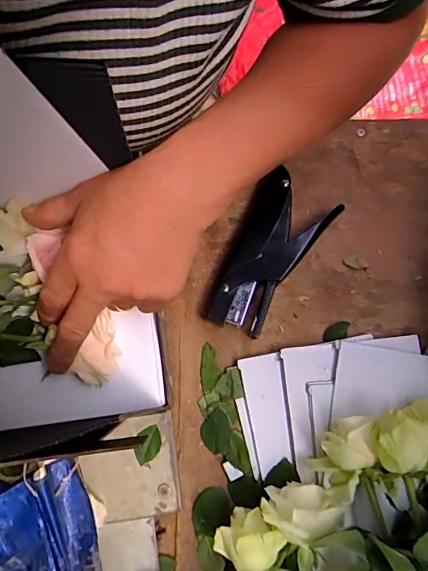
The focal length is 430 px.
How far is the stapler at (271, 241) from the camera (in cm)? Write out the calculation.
Edges: (291, 180), (204, 317)
True span ~ 14.6 cm
Span in the image = sqrt((291 - 204)**2 + (317 - 180)**2) = 162 px
Depth = focal length * true span / span in the image = 430 * 14.6 / 162 = 38.8 cm
